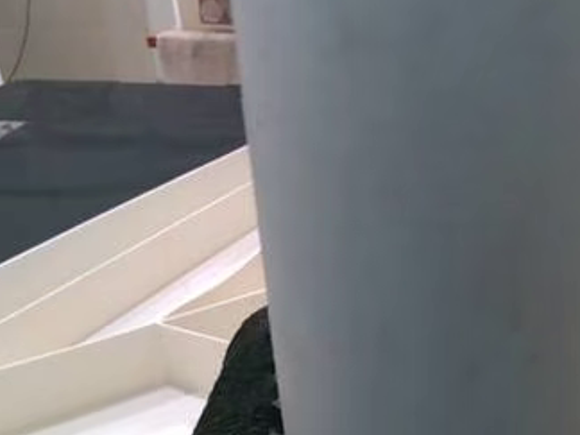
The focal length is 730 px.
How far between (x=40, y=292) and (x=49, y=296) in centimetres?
4.0

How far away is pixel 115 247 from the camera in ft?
1.441

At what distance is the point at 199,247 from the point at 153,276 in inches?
1.52

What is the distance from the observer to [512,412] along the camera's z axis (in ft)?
0.159

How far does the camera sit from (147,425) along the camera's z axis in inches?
11.74

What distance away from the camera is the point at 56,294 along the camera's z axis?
366 millimetres

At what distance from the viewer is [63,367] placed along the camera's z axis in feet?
1.011

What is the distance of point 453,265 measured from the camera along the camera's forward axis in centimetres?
5.1

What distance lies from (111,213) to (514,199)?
1.357 feet

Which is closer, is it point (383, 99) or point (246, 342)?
point (383, 99)

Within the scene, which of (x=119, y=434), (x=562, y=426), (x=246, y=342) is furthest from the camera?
(x=119, y=434)

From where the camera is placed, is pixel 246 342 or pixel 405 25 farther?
pixel 246 342

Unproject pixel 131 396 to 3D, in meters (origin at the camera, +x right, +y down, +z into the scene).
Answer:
(-0.067, 0.078, 0.316)

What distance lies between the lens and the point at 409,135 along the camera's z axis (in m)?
0.052

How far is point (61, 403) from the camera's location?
1.010ft

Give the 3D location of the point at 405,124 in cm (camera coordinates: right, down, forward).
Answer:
(0.8, -0.7, 5.2)

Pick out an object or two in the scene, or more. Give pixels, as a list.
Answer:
- leg [511, 281]
